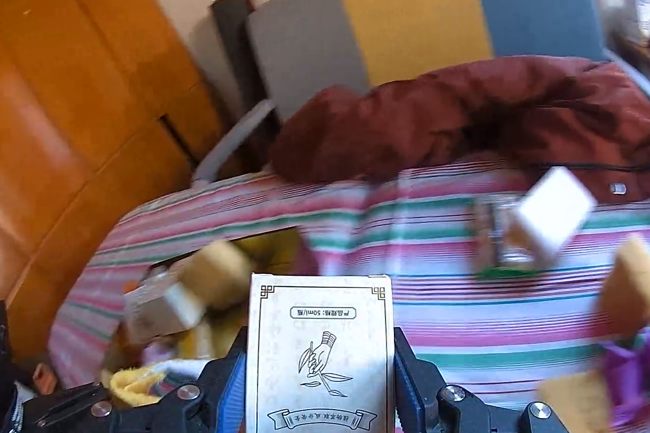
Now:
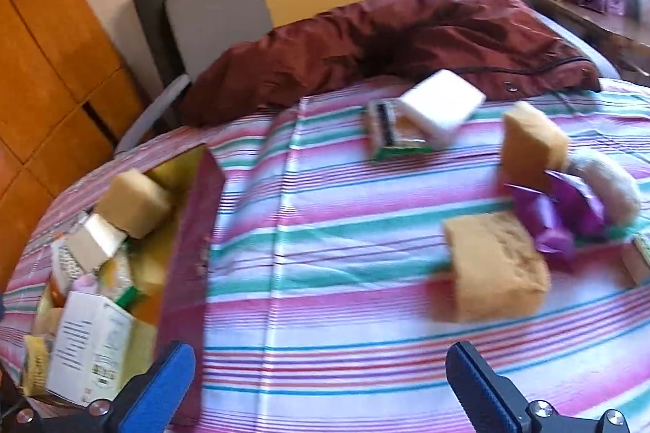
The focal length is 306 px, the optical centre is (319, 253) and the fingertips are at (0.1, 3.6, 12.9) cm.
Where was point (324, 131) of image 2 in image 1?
[427, 223]
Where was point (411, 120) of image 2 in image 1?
[521, 233]
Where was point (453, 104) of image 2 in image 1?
[564, 217]
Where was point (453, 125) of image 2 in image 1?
[561, 241]
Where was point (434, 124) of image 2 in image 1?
[544, 240]
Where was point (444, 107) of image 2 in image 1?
[556, 221]
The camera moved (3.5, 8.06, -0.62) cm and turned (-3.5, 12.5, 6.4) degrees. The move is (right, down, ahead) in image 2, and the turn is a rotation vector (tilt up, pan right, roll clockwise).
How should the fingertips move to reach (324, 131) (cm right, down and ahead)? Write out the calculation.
In image 1: (427, 223)
Lens distortion: too large to triangulate
Depth by eye ≈ 33.1 cm
Right of the camera ≈ 0.6 cm
Down from the camera ≈ -14.0 cm
Offset = (right, down, depth) − fingertips = (0.6, -14.0, 33.1) − (0.1, 3.6, 12.9) = (0.5, -17.6, 20.2) cm
Would the fingertips close on that exact spot? no
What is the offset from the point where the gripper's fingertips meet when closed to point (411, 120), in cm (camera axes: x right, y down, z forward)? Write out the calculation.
In image 1: (521, 233)
Lens distortion: too large to triangulate
Depth by eye ≈ 27.1 cm
Right of the camera ≈ 9.0 cm
Down from the camera ≈ -13.1 cm
Offset = (right, down, depth) − fingertips = (9.0, -13.1, 27.1) − (0.1, 3.6, 12.9) = (8.9, -16.7, 14.2) cm
Would the fingertips close on that exact spot? no
